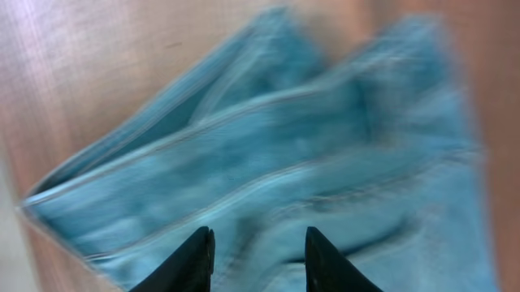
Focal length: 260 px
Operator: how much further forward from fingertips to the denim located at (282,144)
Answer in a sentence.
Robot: The forward distance from the fingertips along the gripper's pointing direction to the denim is 8.1 centimetres.
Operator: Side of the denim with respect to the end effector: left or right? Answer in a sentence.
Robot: To reach the denim, the hand has to go right.
